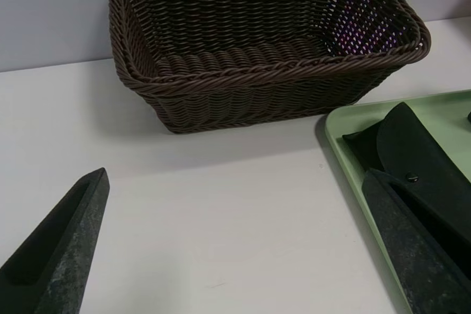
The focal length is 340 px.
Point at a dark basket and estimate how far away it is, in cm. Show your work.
Location: (261, 69)
Edge pixels: (115, 66), (403, 66)
Size in pixels = 403 − 115 = 288 px
Real size ≈ 26.7 cm
Depth = focal length × real size ÷ size in pixels = 340 × 26.7 ÷ 288 = 31.5 cm
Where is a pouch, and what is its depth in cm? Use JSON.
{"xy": [430, 174], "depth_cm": 30.4}
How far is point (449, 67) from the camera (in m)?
0.44
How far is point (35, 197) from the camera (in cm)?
34.5
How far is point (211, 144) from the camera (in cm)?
37.8
